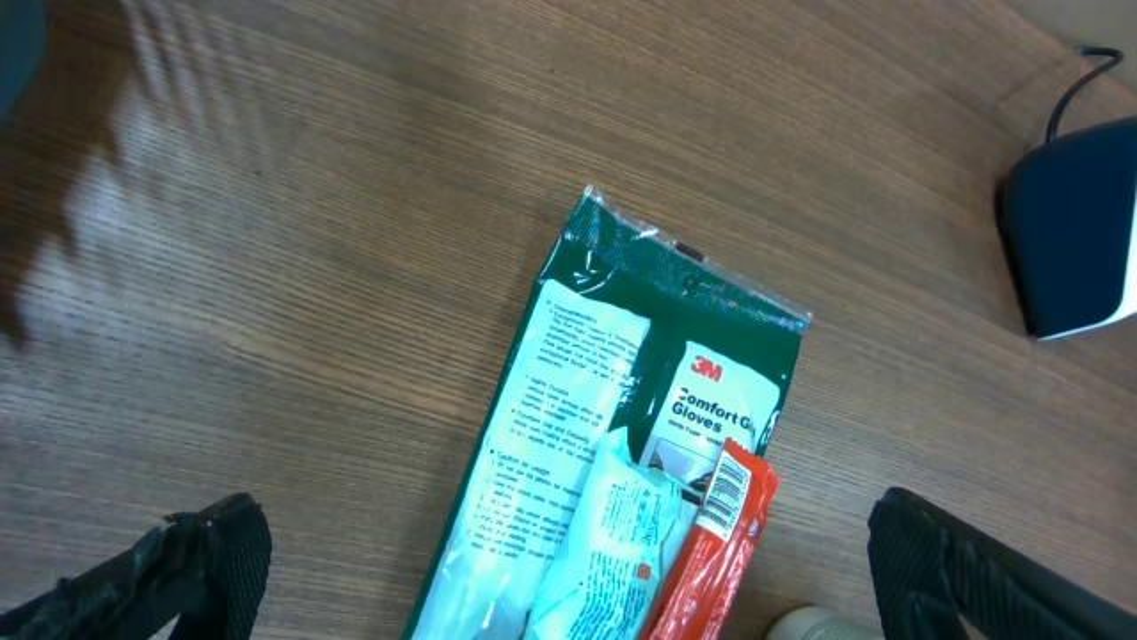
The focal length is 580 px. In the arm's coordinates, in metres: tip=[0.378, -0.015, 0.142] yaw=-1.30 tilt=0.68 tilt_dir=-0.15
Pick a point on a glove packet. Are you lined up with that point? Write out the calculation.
Glove packet: at (711, 406)
Going straight down, the gripper lands at: (449, 456)
Error right in the picture ≈ 0.116 m
Error up in the picture ≈ 0.023 m
Picture right, in the arm's axes = (cos(yaw), sin(yaw)) = (cos(-1.30), sin(-1.30)) = (0.267, -0.964)
Picture up, in the arm's axes = (-sin(yaw), cos(yaw)) = (0.964, 0.267)
Move = error right × picture right + error up × picture up = 0.116 × (0.267, -0.964) + 0.023 × (0.964, 0.267) = (0.053, -0.106) m
Goal = tip + move = (0.378, -0.015) + (0.053, -0.106) = (0.431, -0.121) m
Length of the move = √(0.053² + (-0.106)²) = 0.119 m
Lined up (within 0.02 m)? 0.119 ≥ 0.02, so no
